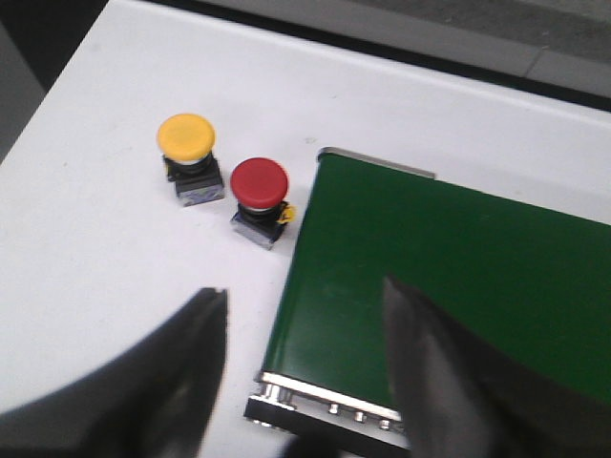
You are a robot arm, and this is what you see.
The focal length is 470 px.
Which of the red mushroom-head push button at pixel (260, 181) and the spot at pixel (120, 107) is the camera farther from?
the spot at pixel (120, 107)
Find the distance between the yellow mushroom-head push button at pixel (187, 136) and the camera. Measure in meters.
0.314 meters
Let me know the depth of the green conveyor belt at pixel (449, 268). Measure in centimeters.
29.2 centimeters
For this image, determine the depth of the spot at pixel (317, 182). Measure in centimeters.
31.5 centimeters
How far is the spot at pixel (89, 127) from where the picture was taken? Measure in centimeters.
40.2 centimeters
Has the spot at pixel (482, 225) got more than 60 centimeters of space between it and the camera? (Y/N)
N
